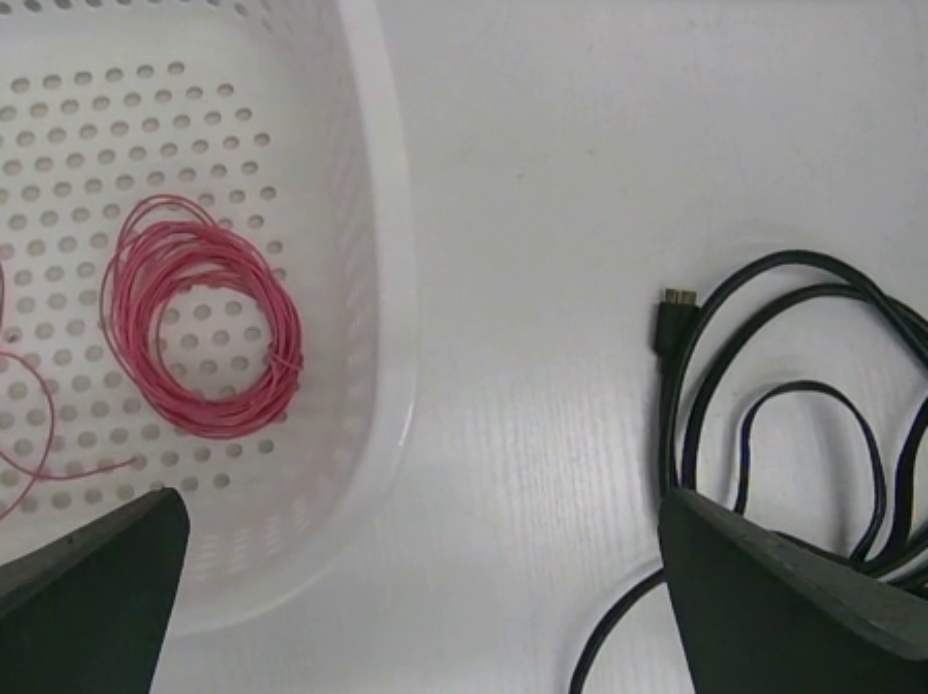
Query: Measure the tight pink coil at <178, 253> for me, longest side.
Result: Around 9.4 centimetres, longest side.
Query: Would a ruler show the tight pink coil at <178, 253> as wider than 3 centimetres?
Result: yes
